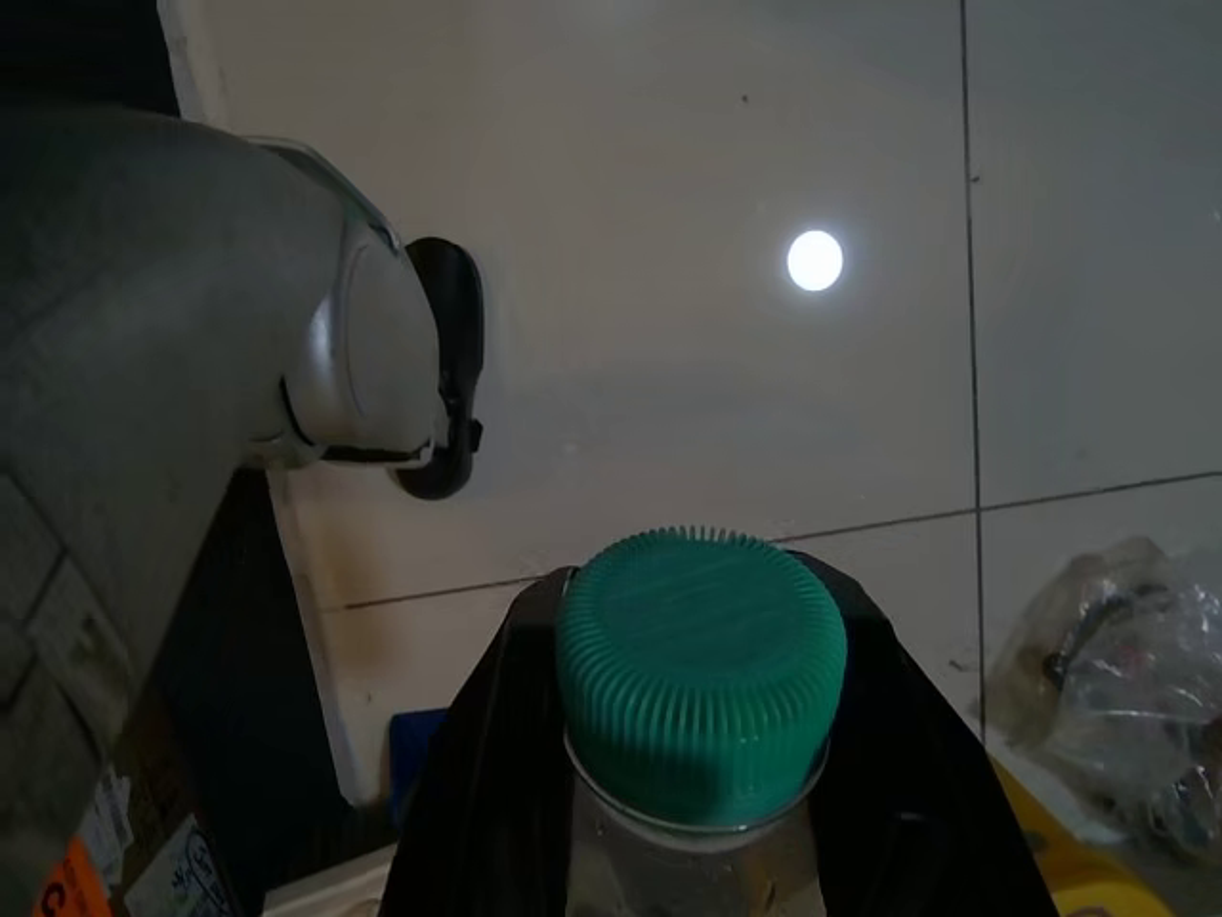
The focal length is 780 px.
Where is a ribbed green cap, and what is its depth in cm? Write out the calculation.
Pixel: (701, 650)
Endpoints: (701, 530), (701, 824)
Size in pixels = 824 - 530 = 294 px
Real size ≈ 2.7 cm
Distance = focal length · real size / size in pixels = 780 · 2.7 / 294 = 7.2 cm
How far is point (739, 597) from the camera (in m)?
0.072
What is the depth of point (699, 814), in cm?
6.7
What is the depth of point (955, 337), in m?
0.640
